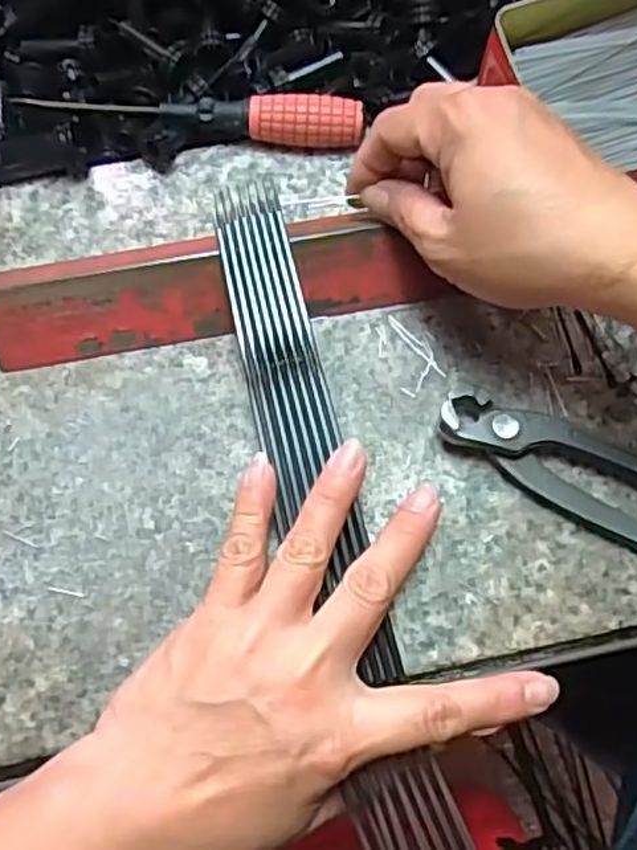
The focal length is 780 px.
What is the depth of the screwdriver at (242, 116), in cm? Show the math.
Edges: (12, 102), (363, 102)
Actual size across the view: about 16.5 cm
Apparent size = 363 - 12 = 351 px
Distance from the camera = focal length * actual size / apparent size = 780 * 16.5 / 351 = 36.7 cm
